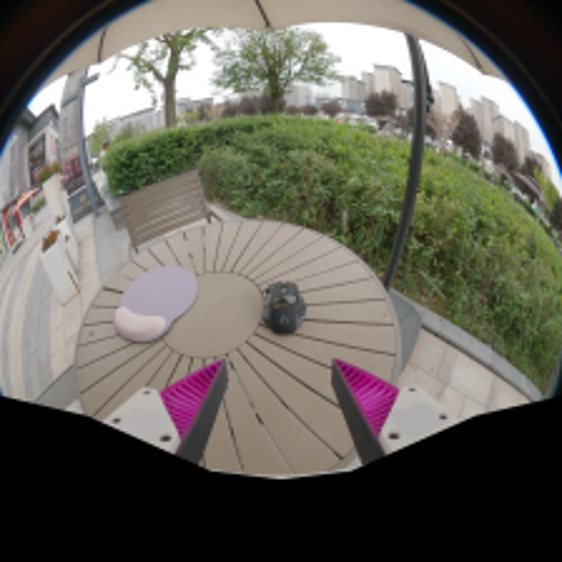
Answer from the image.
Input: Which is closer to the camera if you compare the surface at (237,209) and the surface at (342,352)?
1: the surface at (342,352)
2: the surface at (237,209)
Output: 1
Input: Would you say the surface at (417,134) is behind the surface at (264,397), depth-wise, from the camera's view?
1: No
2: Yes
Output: 2
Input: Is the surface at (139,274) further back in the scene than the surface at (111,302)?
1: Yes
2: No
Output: 1
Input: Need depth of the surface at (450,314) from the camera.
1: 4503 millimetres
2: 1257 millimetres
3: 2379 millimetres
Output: 2
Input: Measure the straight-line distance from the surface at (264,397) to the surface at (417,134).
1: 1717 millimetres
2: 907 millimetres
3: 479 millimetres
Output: 2
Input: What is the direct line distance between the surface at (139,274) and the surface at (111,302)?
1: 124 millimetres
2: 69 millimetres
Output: 1
